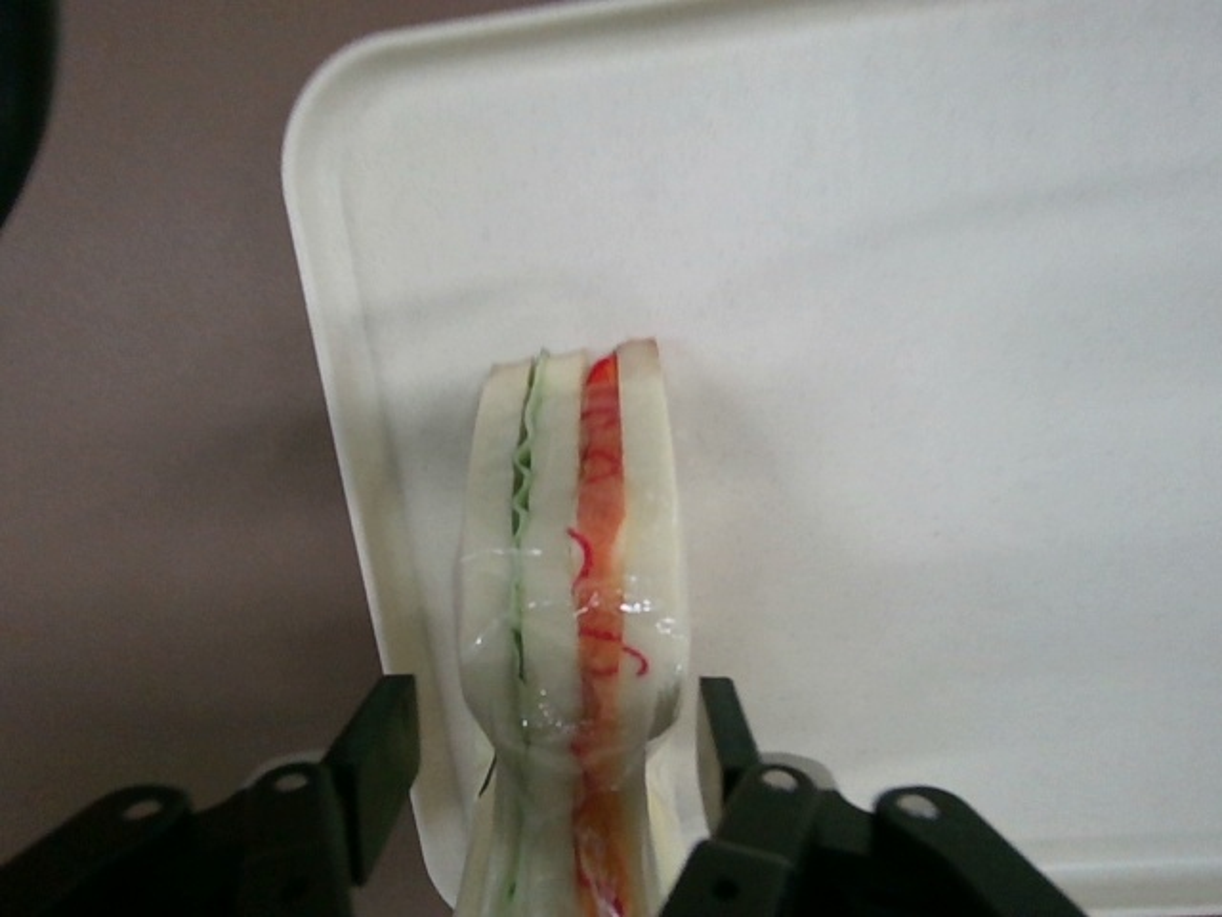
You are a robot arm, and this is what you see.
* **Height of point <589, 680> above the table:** 0.077 m
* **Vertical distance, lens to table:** 0.206 m
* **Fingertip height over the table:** 0.060 m
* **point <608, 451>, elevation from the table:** 0.045 m
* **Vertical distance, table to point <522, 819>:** 0.079 m
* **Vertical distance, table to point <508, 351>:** 0.000 m
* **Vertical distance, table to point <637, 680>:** 0.076 m
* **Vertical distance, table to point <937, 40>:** 0.000 m
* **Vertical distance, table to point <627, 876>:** 0.083 m
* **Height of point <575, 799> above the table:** 0.079 m
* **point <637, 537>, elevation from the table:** 0.061 m
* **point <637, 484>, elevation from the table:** 0.051 m
